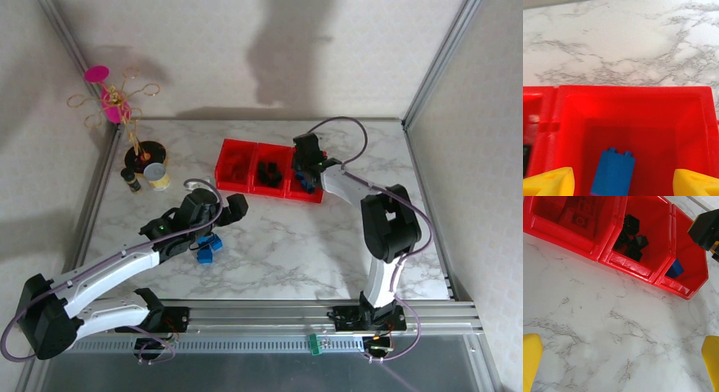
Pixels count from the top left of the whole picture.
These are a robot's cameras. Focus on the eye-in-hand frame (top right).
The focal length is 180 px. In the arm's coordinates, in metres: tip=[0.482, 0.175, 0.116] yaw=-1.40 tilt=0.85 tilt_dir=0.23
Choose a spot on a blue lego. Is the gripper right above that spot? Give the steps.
Blue lego: at (613, 175)
Going straight down, the gripper lands at: (629, 181)
Error right in the picture ≈ -0.013 m
Error up in the picture ≈ 0.005 m
Picture right, in the arm's axes = (cos(yaw), sin(yaw)) = (cos(-1.40), sin(-1.40)) = (0.170, -0.985)
Picture up, in the arm's axes = (-sin(yaw), cos(yaw)) = (0.985, 0.170)
Move = error right · picture right + error up · picture up = -0.013 · (0.170, -0.985) + 0.005 · (0.985, 0.170) = (0.003, 0.014) m
Target = tip + move = (0.482, 0.175) + (0.003, 0.014) = (0.485, 0.189) m
Length of the move = √(0.003² + 0.014²) = 0.014 m
Lined up (within 0.02 m)? 0.014 < 0.02, so yes
